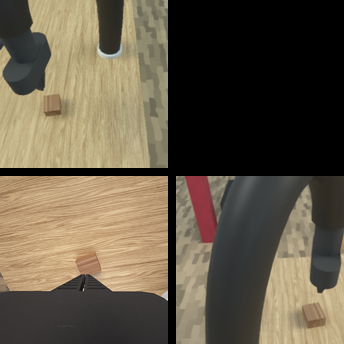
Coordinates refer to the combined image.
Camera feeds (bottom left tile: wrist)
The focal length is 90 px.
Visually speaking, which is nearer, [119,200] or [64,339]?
[64,339]

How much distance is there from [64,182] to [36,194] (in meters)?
0.076

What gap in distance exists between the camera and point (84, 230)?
0.756ft

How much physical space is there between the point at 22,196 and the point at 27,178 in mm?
40

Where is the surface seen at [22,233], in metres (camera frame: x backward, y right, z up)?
(-0.253, -0.165, 0.073)

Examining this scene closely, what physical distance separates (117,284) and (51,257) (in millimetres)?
217

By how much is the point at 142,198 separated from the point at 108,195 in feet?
0.270

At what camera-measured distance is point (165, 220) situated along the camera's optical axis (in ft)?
0.652

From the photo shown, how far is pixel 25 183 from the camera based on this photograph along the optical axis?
0.216 meters

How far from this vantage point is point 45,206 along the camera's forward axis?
22.5 centimetres

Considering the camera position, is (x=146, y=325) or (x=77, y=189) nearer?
(x=146, y=325)

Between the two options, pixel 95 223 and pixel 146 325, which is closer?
pixel 146 325

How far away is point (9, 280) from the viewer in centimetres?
30.5

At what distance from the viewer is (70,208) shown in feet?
0.718

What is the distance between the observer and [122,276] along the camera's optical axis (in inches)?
10.06

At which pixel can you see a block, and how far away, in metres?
(88,264), 0.221 metres

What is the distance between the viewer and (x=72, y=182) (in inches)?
7.97

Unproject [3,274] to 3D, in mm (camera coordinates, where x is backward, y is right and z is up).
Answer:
(-300, -254, -45)
